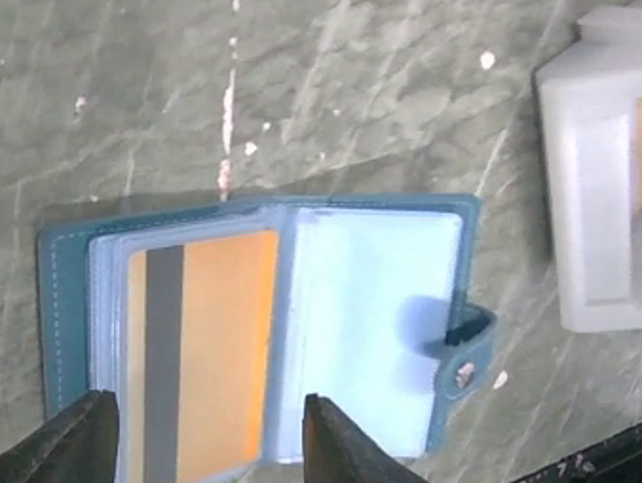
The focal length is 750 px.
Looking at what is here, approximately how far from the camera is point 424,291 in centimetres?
26.8

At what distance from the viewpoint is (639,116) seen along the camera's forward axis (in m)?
0.344

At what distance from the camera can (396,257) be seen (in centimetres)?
26.2

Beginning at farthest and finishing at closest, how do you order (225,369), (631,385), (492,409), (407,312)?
(631,385) > (492,409) > (407,312) > (225,369)

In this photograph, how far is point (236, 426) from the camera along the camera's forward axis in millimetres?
249

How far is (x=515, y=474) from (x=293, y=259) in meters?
0.240

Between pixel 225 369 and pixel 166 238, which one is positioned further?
pixel 225 369

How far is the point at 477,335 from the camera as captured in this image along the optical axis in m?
0.272

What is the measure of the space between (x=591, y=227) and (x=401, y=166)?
0.086 metres

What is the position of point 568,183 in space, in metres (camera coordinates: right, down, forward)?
(0.095, -0.021, 0.302)

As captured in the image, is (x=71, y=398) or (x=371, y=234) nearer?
(x=71, y=398)

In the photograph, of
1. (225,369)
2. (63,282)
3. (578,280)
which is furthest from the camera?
(578,280)

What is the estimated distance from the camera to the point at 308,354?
0.262 metres

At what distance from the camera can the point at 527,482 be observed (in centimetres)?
42.9

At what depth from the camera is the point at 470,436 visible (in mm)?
375

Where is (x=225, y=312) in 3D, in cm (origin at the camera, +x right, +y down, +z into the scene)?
(-3.0, 2.3, 23.2)

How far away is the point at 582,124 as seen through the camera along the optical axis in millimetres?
288

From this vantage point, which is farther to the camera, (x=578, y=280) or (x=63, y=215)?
(x=578, y=280)

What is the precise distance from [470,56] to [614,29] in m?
0.064

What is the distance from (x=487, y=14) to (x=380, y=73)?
0.055 m

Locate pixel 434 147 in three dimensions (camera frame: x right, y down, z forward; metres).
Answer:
(0.042, -0.035, 0.295)

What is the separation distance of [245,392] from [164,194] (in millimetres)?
73
